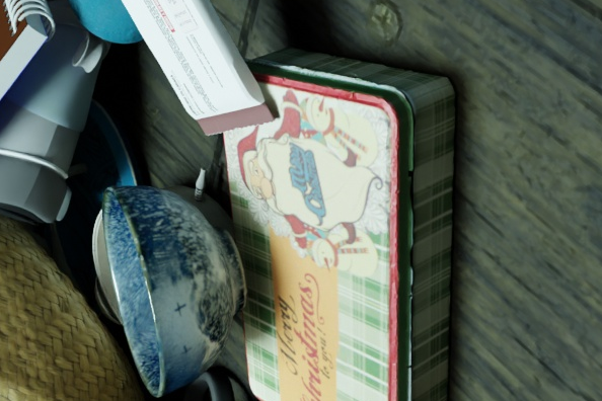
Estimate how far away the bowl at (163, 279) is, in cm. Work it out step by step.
Edges: (109, 187), (192, 382)
Actual size ≈ 11.4 cm
Apparent size = √((192 - 109)² + (382 - 187)²) = 212 px
Focal length ≈ 930 px
Distance from the camera = focal length · actual size / apparent size = 930 · 11.4 / 212 = 50.0 cm
